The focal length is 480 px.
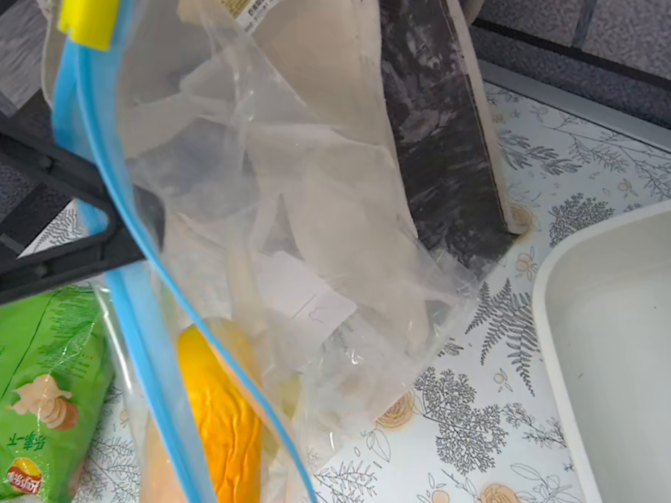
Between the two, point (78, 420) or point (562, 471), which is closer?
point (562, 471)

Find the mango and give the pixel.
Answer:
(224, 434)

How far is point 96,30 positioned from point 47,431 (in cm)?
39.0

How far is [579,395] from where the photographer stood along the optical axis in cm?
39.8

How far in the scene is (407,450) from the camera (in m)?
0.401

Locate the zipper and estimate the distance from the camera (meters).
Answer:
(70, 90), 0.119 meters

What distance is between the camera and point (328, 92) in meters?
0.278

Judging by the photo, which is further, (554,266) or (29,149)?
(554,266)

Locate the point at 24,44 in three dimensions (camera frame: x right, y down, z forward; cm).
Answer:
(-35.2, -21.8, 51.4)

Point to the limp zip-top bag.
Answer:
(290, 172)

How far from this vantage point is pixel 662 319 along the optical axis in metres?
0.414

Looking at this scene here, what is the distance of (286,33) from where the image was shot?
246 mm

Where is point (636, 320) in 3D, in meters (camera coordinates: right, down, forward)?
(0.236, 0.052, 0.416)

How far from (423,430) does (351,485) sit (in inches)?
2.89

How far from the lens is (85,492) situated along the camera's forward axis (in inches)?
16.72

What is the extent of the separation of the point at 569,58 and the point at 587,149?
0.096m

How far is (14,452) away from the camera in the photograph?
381 millimetres

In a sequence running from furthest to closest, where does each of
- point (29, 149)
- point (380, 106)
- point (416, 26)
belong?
1. point (416, 26)
2. point (380, 106)
3. point (29, 149)

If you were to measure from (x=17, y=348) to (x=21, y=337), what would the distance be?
1.2 cm

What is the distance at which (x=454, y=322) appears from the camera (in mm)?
440
